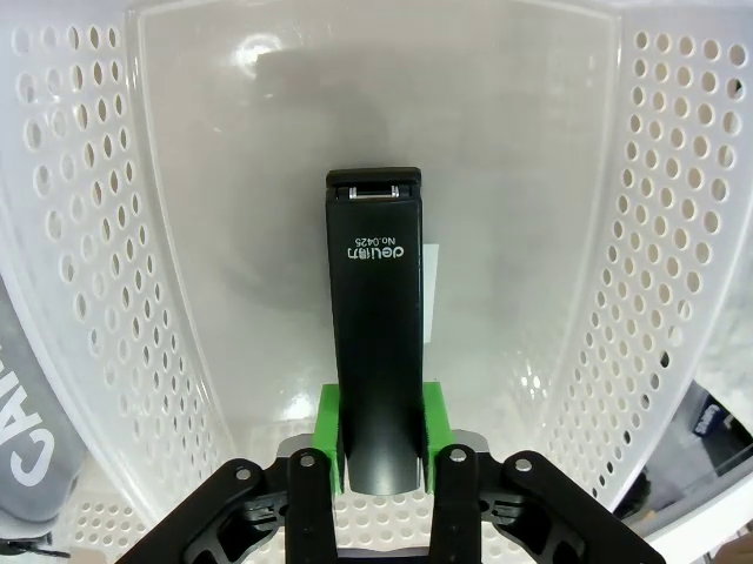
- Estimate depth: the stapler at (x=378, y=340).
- around 13 centimetres
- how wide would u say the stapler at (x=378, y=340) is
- around 3 centimetres
